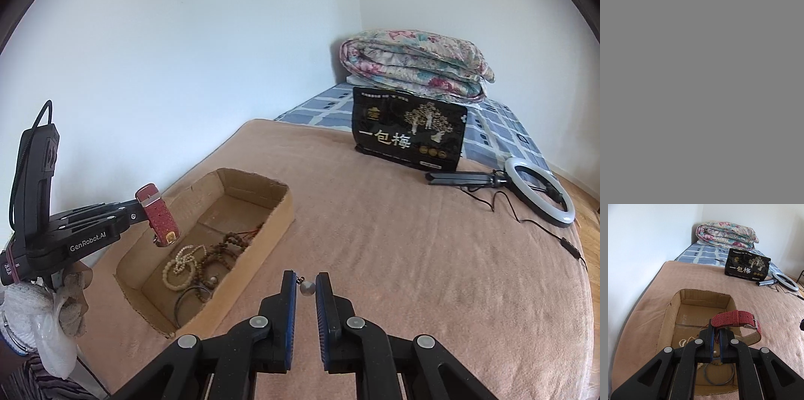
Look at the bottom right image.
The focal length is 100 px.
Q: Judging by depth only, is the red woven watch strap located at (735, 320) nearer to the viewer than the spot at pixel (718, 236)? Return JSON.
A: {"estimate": true}
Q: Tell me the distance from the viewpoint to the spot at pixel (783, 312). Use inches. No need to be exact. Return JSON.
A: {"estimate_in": 13}
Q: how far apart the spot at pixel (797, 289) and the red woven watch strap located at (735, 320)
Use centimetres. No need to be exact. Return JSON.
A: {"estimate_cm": 74}
